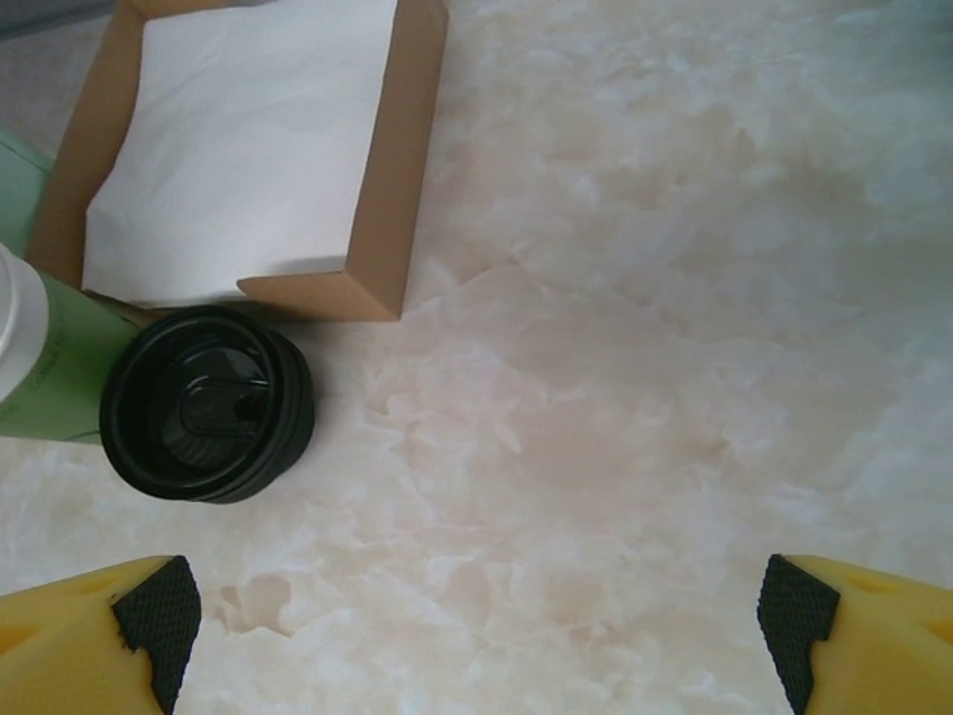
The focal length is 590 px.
Could you estimate how far the black lids at pixel 209,405 is from the fingertips of the gripper? Roughly is fine. Reply in plain English.
Distance from the fingertips to the black lids at pixel 209,405: 9 in.
